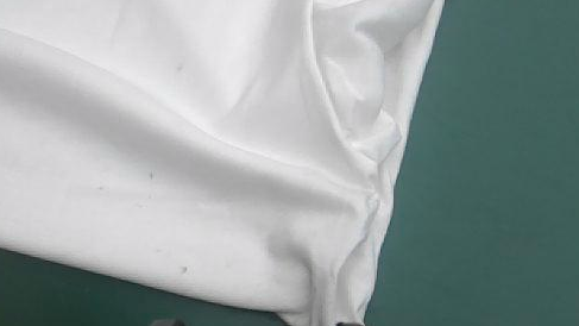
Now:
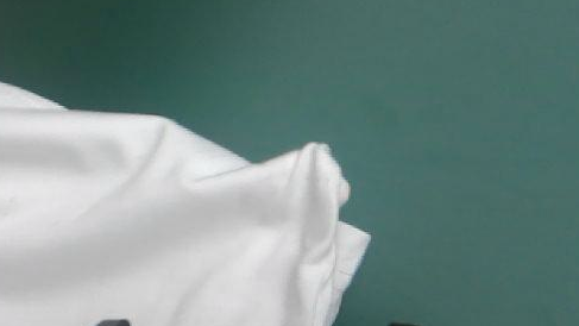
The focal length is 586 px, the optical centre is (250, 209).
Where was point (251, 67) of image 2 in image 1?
out of view
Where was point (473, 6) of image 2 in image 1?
out of view
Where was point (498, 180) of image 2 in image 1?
out of view
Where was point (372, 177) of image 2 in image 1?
out of view
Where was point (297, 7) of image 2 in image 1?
out of view
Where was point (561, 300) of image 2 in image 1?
out of view
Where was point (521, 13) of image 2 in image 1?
out of view
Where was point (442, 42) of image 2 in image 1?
out of view
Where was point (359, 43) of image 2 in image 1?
out of view
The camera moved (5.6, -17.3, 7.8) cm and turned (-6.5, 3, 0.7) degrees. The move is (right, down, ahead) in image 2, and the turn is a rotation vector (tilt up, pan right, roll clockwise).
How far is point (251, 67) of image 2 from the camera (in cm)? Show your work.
Same point in image 1: out of view, so can't triangulate
Depth by eye ≈ 22.8 cm
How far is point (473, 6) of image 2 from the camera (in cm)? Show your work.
Same point in image 1: out of view, so can't triangulate
Depth by eye ≈ 22.3 cm
